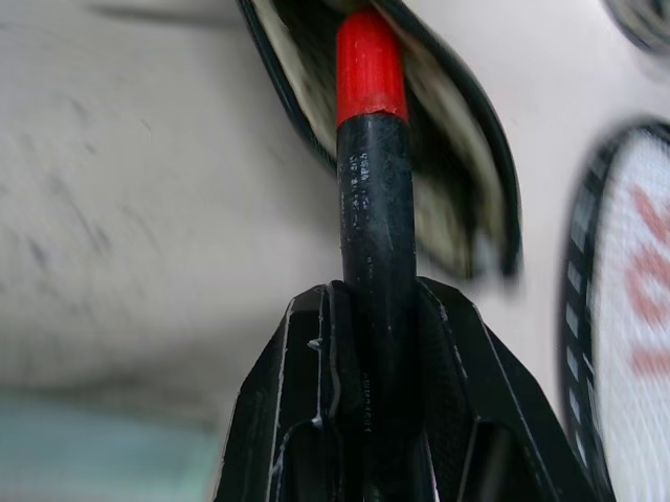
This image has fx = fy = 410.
Relative to the camera, the red marker at x=374, y=178 sits at a depth of 3.6 in.
Pixel x=134, y=247 lies at roughly 4.9 in from the camera.
A string stretched from the red marker at x=374, y=178 to pixel x=134, y=247 would measure 3.1 in.
The vector from pixel x=101, y=331 to pixel x=358, y=124 has a length of 3.7 in.
